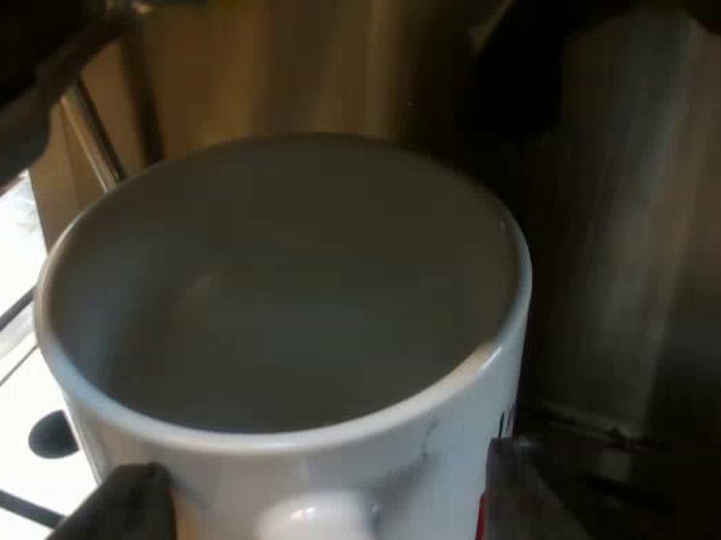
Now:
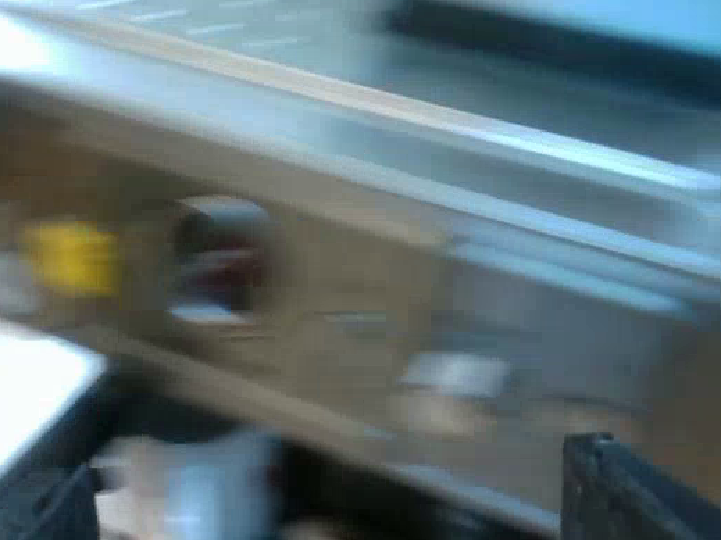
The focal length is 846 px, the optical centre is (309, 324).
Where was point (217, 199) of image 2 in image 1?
out of view
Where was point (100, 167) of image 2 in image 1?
out of view
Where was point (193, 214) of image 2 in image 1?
out of view
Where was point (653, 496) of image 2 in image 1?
on the gripper
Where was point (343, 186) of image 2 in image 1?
out of view
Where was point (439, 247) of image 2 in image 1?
out of view
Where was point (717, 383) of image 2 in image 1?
out of view
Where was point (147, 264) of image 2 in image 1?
out of view
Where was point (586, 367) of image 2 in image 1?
out of view
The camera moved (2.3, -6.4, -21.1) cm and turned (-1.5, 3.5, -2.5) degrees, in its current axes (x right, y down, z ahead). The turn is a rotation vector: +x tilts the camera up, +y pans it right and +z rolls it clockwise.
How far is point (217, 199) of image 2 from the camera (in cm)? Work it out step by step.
In image 1: out of view, so can't triangulate
Depth: about 20.6 cm
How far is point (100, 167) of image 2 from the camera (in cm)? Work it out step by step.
In image 1: out of view, so can't triangulate
Depth: about 21.7 cm
